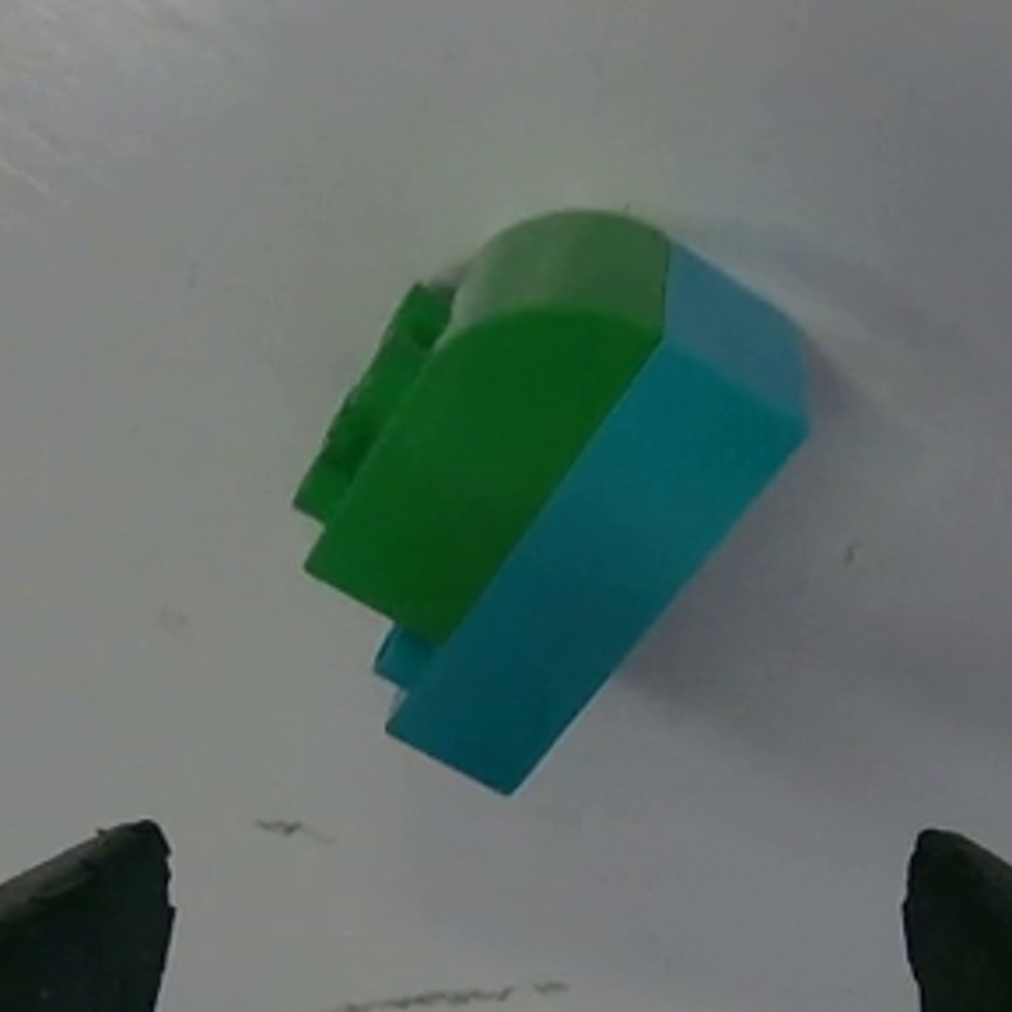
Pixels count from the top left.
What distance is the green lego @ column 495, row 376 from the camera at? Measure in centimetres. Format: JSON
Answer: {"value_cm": 14.5}
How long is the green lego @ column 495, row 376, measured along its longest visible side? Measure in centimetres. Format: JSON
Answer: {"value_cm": 5.4}
